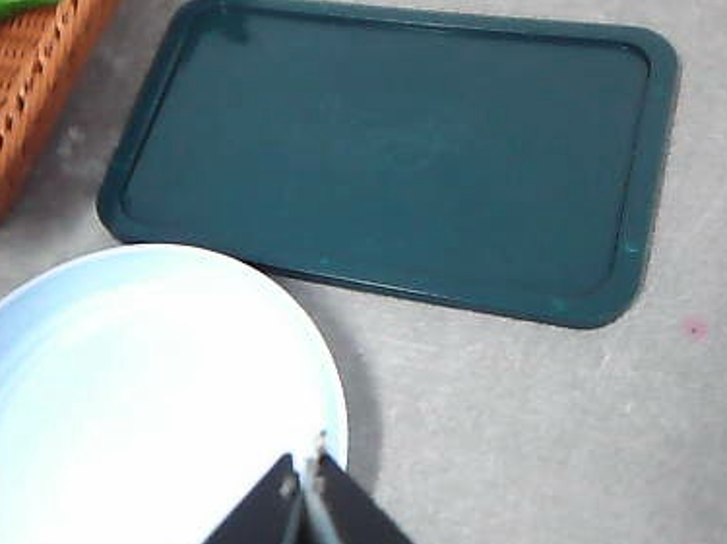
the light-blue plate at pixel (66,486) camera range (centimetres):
38.2
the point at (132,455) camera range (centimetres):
38.5
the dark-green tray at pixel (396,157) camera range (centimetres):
43.5
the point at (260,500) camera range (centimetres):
10.9
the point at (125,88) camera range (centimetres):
48.3
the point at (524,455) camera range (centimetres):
36.5
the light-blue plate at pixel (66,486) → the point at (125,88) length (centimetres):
22.3
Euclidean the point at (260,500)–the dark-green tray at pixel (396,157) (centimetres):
33.8
